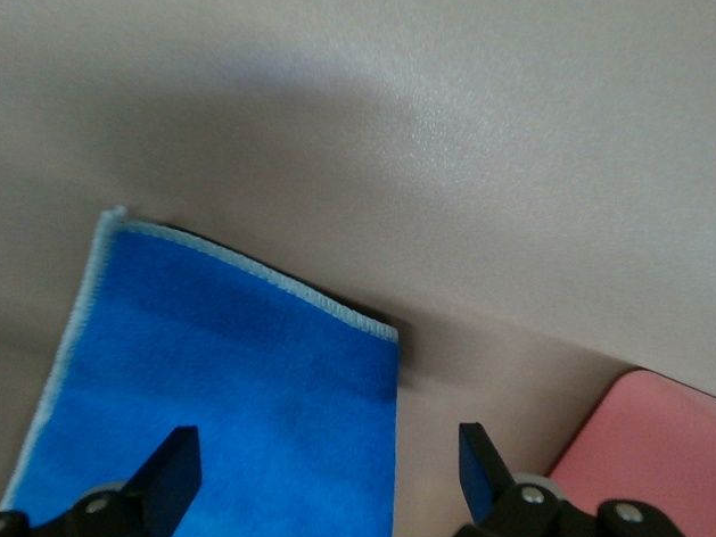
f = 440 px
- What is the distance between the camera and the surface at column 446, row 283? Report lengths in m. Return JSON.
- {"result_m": 0.182}
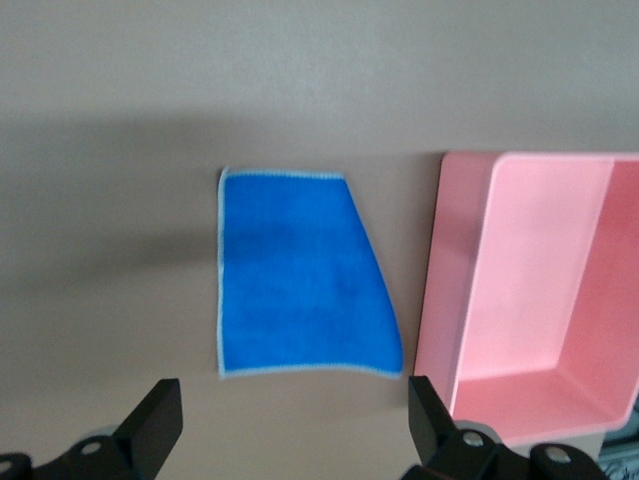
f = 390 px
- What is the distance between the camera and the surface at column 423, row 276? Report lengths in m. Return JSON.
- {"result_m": 0.451}
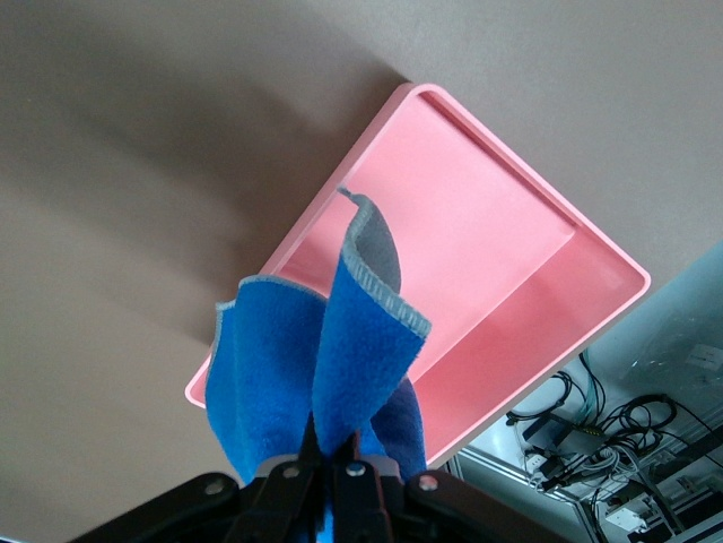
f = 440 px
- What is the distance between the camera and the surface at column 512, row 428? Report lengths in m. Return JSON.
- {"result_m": 1.539}
